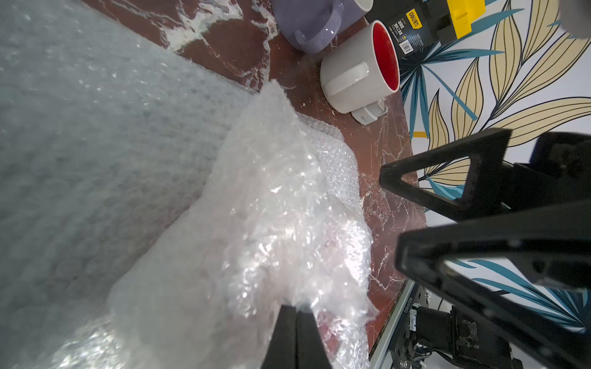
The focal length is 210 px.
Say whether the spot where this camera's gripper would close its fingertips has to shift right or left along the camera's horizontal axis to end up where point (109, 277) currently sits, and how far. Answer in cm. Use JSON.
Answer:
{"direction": "left", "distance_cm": 10.3}

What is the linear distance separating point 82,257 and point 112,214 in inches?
0.93

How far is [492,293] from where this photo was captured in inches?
2.79

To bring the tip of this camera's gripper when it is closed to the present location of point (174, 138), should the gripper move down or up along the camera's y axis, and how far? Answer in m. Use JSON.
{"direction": "up", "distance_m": 0.081}

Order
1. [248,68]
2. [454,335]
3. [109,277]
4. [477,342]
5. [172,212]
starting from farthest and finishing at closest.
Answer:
[454,335], [477,342], [248,68], [172,212], [109,277]

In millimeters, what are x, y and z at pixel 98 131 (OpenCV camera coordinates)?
(-114, -28, 120)

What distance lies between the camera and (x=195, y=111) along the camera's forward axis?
16.2cm

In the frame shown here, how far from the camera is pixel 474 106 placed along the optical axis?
513mm

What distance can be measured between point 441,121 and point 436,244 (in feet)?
2.08

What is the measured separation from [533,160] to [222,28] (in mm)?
255

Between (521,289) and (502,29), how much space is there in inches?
23.28

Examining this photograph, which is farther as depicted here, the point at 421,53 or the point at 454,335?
the point at 421,53

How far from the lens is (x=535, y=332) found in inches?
2.51

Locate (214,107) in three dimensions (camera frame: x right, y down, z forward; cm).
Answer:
(-6.8, -6.0, 17.3)

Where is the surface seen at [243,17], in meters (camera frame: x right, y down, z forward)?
(-0.052, -0.158, 0.211)

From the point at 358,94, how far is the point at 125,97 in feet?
0.80

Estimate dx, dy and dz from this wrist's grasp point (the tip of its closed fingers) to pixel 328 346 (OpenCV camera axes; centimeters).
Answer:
(2.4, 6.1, 5.5)

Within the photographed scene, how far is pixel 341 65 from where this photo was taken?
26.1 cm

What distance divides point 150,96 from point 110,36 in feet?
0.13

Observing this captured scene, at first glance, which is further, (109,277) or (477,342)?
(477,342)

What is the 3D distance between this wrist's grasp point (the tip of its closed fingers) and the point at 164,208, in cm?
10.3

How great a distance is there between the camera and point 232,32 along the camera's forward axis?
200mm

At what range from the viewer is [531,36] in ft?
1.41

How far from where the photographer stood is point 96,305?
110 millimetres

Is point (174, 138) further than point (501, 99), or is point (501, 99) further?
point (501, 99)

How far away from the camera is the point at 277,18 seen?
9.52 inches

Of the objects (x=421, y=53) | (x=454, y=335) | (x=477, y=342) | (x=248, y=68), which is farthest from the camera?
(x=421, y=53)
